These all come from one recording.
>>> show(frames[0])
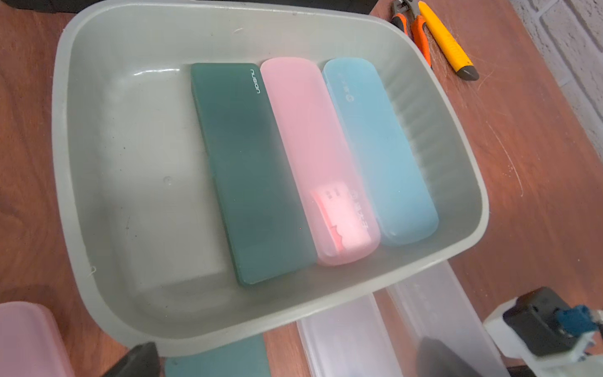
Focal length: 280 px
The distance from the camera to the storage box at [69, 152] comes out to seventeen centimetres.
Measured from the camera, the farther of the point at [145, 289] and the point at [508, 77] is the point at [508, 77].
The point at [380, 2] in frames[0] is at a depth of forty-six centimetres.
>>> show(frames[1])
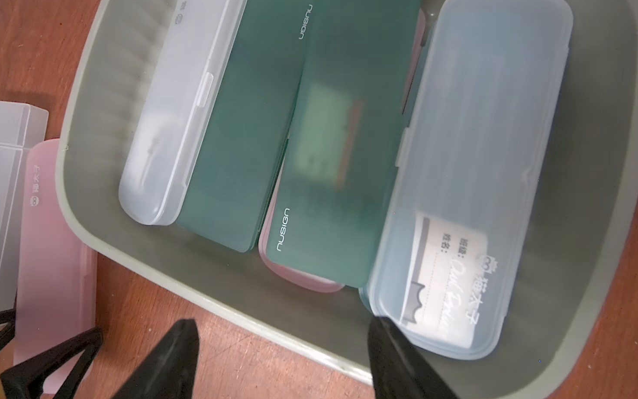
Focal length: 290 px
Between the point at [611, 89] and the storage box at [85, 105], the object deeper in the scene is the storage box at [85, 105].
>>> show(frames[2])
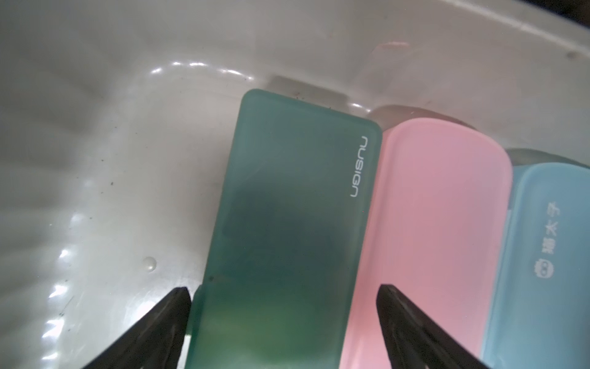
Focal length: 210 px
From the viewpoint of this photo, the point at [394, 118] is twelve centimetres away.
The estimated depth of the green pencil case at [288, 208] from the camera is nine centimetres.
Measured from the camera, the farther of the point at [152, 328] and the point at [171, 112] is the point at [171, 112].
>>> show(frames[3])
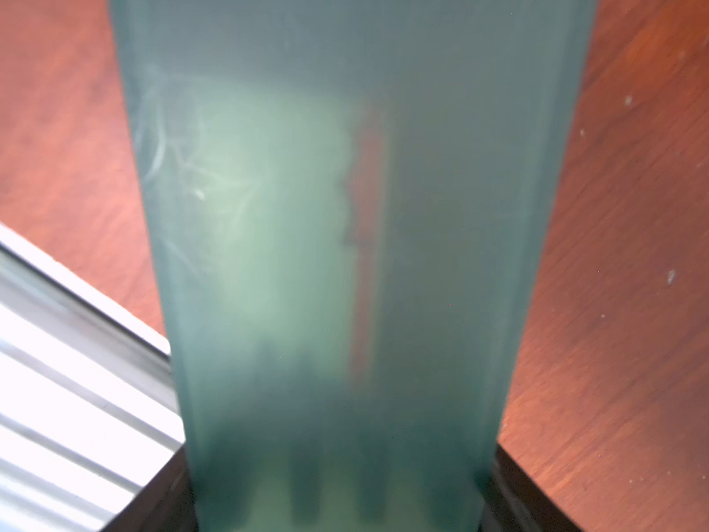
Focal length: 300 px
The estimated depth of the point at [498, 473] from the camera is six centimetres.
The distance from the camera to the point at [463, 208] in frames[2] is twelve centimetres.
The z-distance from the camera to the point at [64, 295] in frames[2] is ten centimetres.
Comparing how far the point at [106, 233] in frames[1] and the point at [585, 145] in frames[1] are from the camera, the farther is the point at [106, 233] in frames[1].
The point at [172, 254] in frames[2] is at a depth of eleven centimetres.
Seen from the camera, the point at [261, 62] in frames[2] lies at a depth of eleven centimetres.
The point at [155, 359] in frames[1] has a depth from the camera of seven centimetres.
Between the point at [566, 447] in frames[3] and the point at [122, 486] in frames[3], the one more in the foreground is the point at [122, 486] in frames[3].
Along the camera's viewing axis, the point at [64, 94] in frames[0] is eighteen centimetres out.
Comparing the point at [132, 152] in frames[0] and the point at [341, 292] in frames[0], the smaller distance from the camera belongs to the point at [341, 292] in frames[0].
